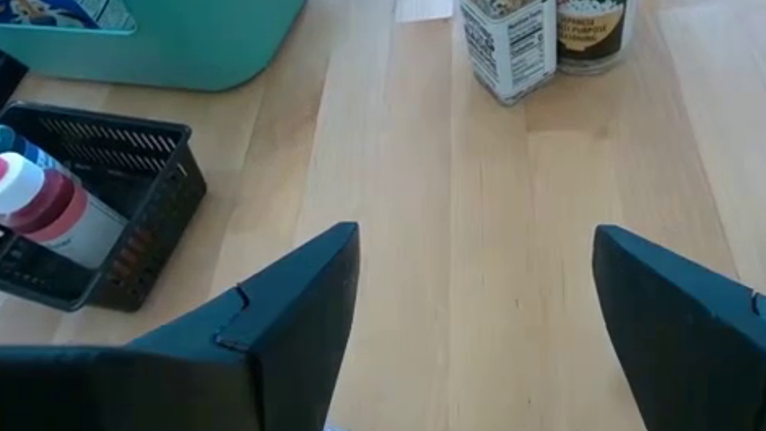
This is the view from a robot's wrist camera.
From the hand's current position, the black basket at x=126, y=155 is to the left.
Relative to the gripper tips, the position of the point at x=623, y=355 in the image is lower.
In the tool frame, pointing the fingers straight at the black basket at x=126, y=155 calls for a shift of 8.2in left and 2.5in down.
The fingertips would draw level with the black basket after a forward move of 9.0in.
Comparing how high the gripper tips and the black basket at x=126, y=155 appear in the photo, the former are lower.
